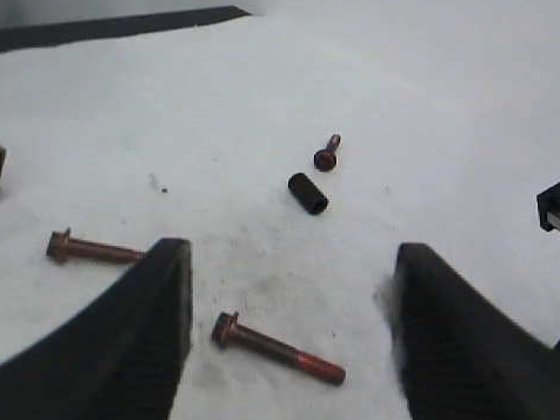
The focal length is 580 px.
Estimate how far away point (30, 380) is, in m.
0.07
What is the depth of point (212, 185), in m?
0.44
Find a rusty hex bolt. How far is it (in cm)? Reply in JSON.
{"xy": [227, 331], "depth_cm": 30.3}
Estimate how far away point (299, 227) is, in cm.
42.2
